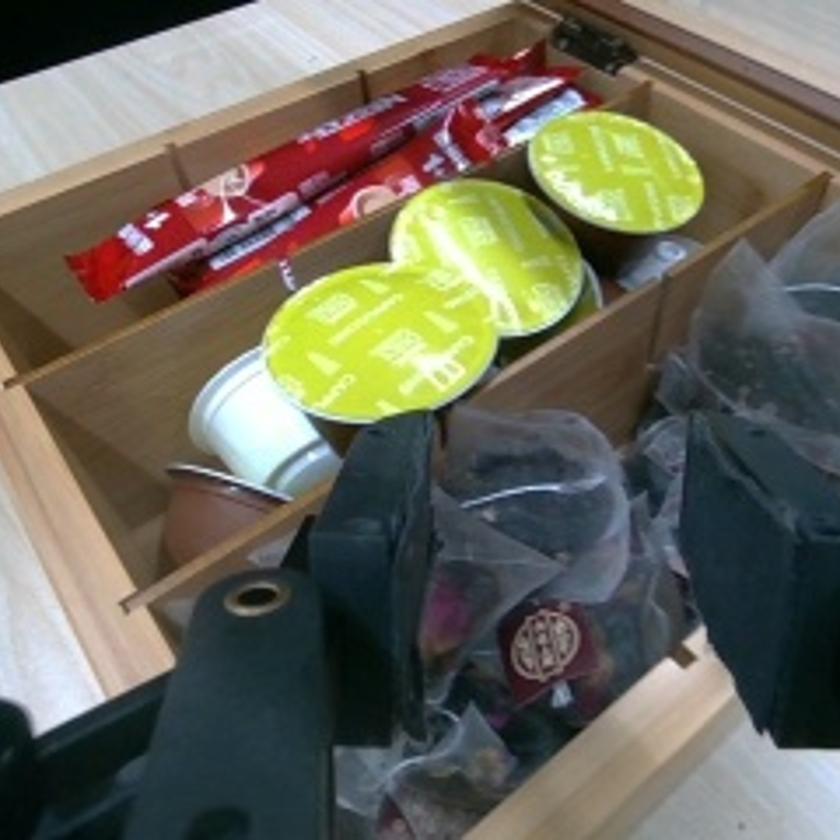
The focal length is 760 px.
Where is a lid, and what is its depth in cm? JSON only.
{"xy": [383, 341], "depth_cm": 16.8}
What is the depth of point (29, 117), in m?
0.389
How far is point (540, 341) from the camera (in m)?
0.201
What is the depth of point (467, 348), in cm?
16.7
